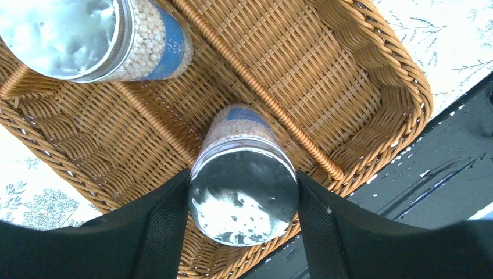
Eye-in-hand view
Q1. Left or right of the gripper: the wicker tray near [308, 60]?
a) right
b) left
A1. a

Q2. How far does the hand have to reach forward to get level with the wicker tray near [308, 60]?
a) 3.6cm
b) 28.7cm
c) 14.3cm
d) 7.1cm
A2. c

